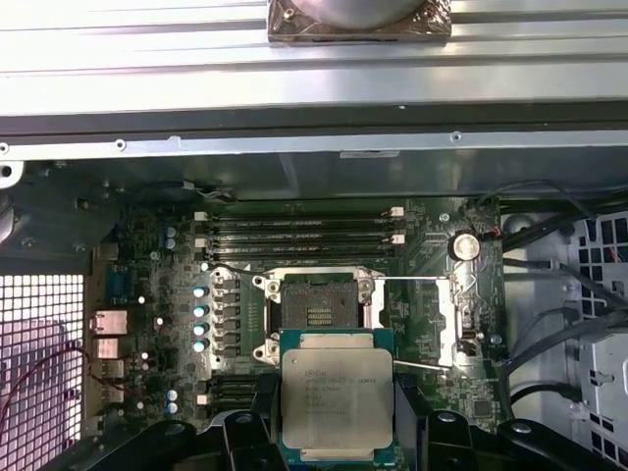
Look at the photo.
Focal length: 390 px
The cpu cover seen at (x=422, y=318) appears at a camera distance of 11.8 inches.
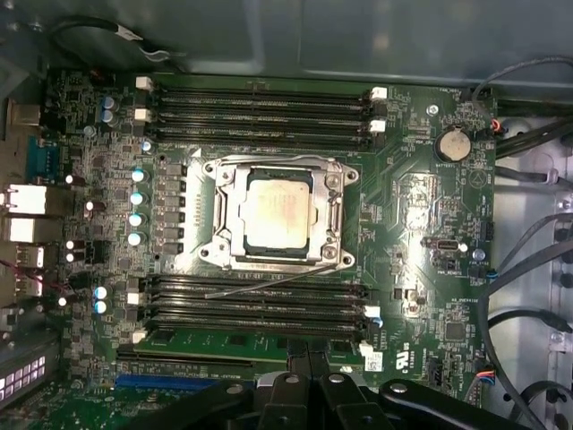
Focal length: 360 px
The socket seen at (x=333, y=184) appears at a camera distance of 9.0 inches.
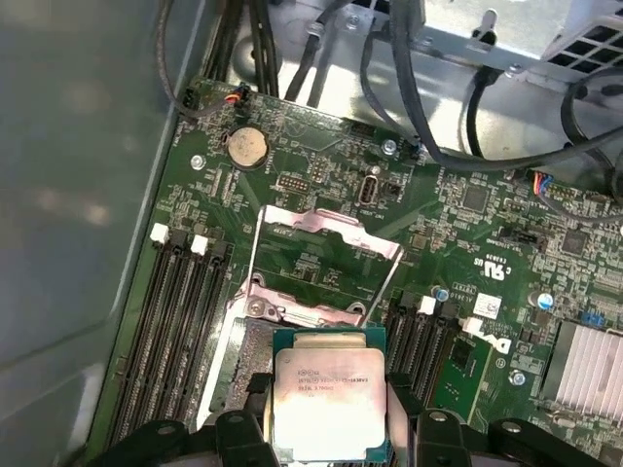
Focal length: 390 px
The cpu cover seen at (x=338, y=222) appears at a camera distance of 7.9 inches.
